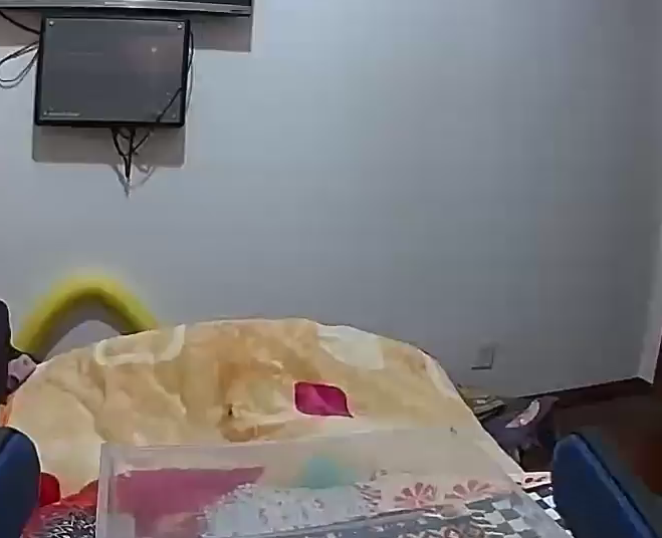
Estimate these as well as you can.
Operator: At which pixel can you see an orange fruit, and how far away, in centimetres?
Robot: I can't tell, because I don't see any orange fruit.
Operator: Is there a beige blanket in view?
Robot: Yes
